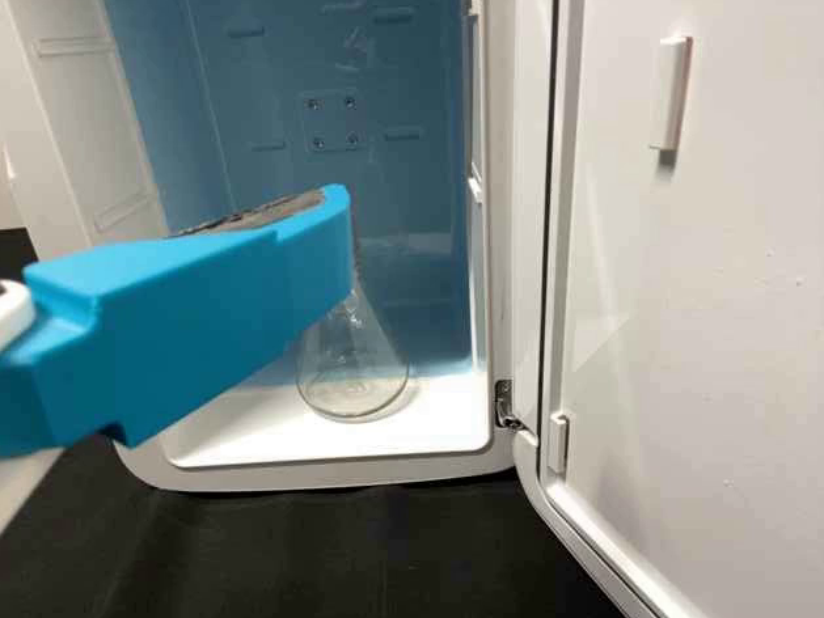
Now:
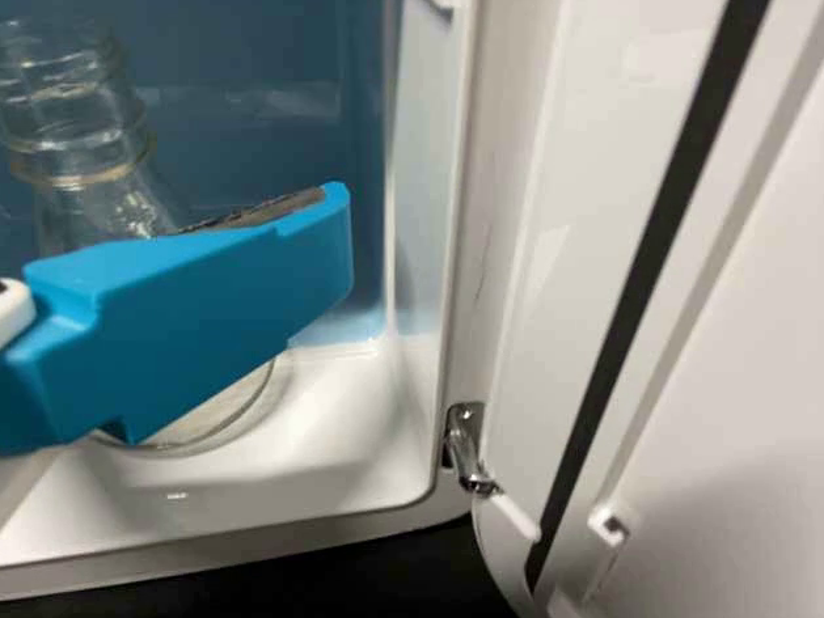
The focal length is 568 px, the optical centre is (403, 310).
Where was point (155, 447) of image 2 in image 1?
[342, 415]
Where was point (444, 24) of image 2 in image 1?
[479, 208]
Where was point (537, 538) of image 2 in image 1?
[537, 444]
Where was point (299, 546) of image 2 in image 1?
[417, 474]
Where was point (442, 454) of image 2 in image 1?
[495, 415]
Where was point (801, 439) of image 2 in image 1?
[598, 346]
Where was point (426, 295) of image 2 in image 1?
[483, 324]
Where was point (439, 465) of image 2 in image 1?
[494, 423]
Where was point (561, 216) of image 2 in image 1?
[523, 275]
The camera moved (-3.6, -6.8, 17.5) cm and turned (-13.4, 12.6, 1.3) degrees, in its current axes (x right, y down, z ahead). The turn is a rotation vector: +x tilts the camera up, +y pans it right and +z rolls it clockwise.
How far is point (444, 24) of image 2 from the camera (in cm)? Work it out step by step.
In image 1: (479, 208)
Lens distortion: small
Corrected for the turn = (479, 208) rotated by (13.4, -12.6, -1.3) degrees = (350, 62)
Disparity in x = 350 - 444 = -94 px
Pixels from centre = 350 - 403 = -53 px
Depth = (focal length * move right - pixels from centre * move ahead) / disparity = (568 * (-3.6) - (-53) * 17.5) / (-94) = (-2044.8 - (-927.5)) / (-94) = -1117.3 / (-94) = 11.9 cm
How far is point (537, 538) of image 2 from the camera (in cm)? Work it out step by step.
In image 1: (537, 444)
Lens distortion: small
Corrected for the turn = (537, 444) rotated by (13.4, -12.6, -1.3) degrees = (409, 305)
Disparity in y = 305 - 538 = -233 px
Pixels from centre = 305 - 310 = -5 px
Depth = (focal length * move down - pixels from centre * move ahead) / disparity = (568 * (-6.8) - (-5) * 17.5) / (-233) = (-3862.4 - (-87.5)) / (-233) = -3774.9 / (-233) = 16.2 cm
